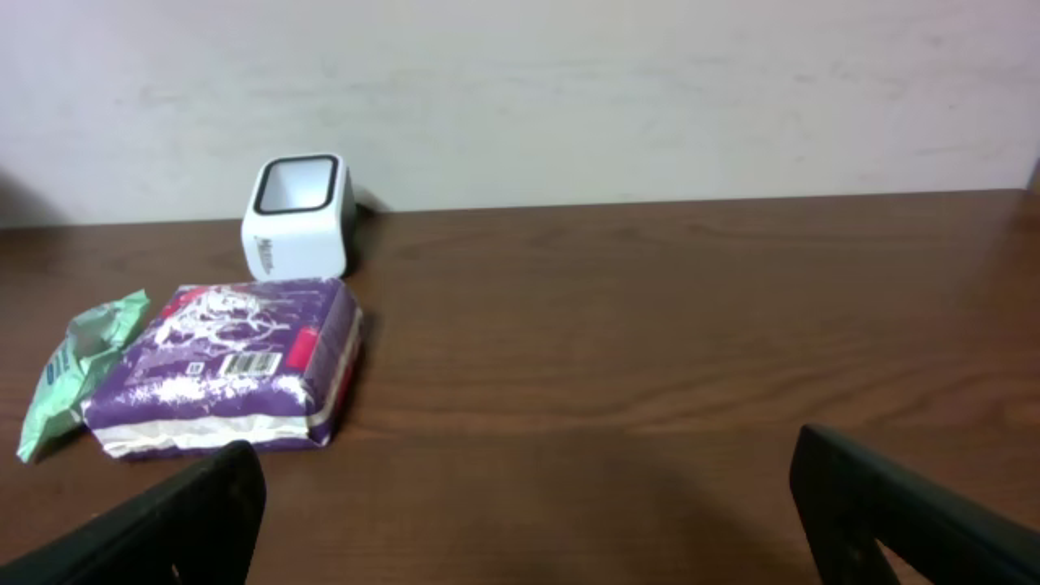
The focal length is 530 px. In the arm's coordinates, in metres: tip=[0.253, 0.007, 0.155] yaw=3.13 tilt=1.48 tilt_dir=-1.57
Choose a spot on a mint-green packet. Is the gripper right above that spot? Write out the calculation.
Mint-green packet: pixel (103, 332)
Spot straight below the gripper: below the image
Gap right in the image ≈ -0.295 m
Gap up in the image ≈ 0.232 m
Image right, in the arm's axes = (cos(yaw), sin(yaw)) = (cos(3.13), sin(3.13)) = (-1.000, 0.012)
Image up, in the arm's axes = (-sin(yaw), cos(yaw)) = (-0.012, -1.000)
Move = gap right · image right + gap up · image up = -0.295 · (-1.000, 0.012) + 0.232 · (-0.012, -1.000) = (0.292, -0.236) m
Goal = tip + move = (0.253, 0.007) + (0.292, -0.236) = (0.545, -0.229) m
Length of the move = √(0.292² + (-0.236)²) = 0.375 m
Lined up (within 0.02 m)? 0.375 ≥ 0.02, so no
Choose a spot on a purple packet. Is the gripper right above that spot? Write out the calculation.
Purple packet: pixel (233, 372)
Spot straight below the gripper: below the image
Gap right in the image ≈ -0.166 m
Gap up in the image ≈ 0.167 m
Image right, in the arm's axes = (cos(yaw), sin(yaw)) = (cos(3.13), sin(3.13)) = (-1.000, 0.012)
Image up, in the arm's axes = (-sin(yaw), cos(yaw)) = (-0.012, -1.000)
Move = gap right · image right + gap up · image up = -0.166 · (-1.000, 0.012) + 0.167 · (-0.012, -1.000) = (0.164, -0.169) m
Goal = tip + move = (0.253, 0.007) + (0.164, -0.169) = (0.417, -0.162) m
Length of the move = √(0.164² + (-0.169)²) = 0.235 m
Lined up (within 0.02 m)? 0.235 ≥ 0.02, so no
